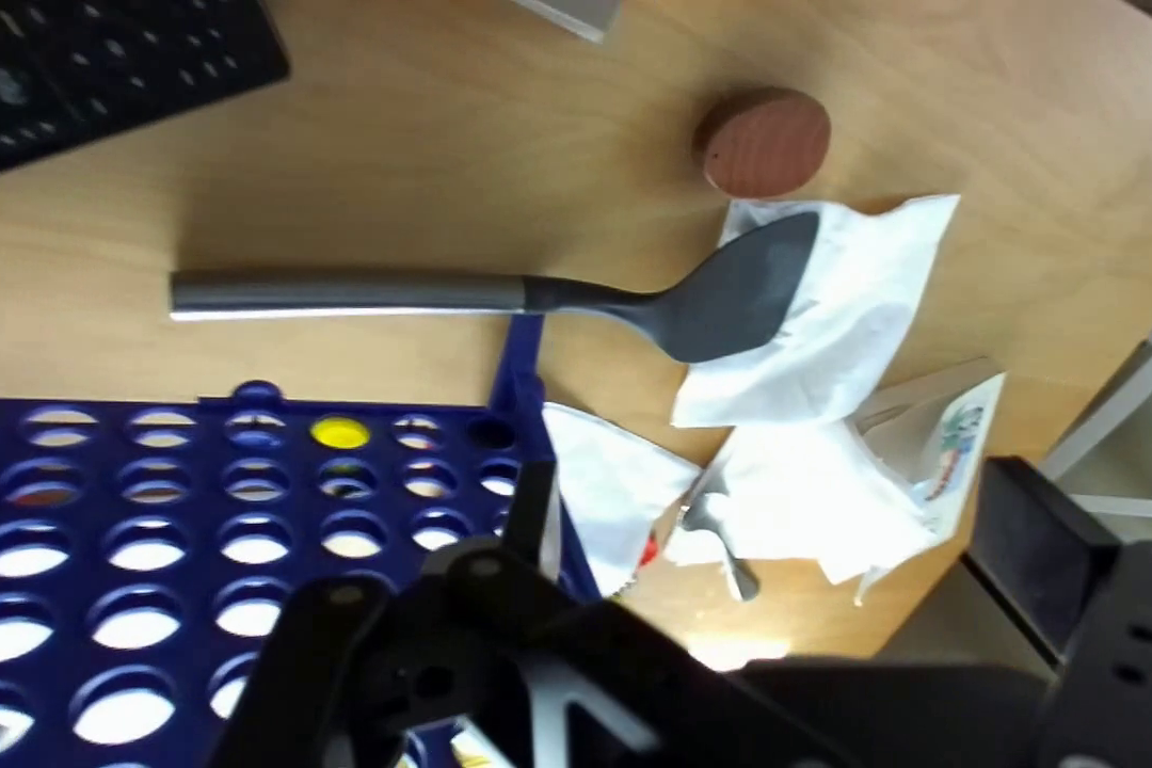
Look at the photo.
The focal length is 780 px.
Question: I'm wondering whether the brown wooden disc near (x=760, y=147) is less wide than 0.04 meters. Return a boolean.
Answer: False

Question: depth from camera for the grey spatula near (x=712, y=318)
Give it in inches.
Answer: 17.4 inches.

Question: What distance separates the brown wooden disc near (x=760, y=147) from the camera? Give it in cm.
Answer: 38.7 centimeters.

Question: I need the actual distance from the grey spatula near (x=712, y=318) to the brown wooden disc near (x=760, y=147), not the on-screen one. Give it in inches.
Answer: 3.9 inches.

